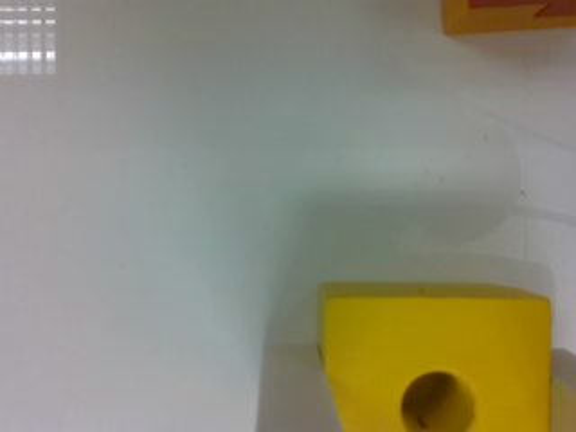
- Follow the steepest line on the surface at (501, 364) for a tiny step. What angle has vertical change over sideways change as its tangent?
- About 1°
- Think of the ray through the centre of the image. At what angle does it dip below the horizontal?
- About 89°
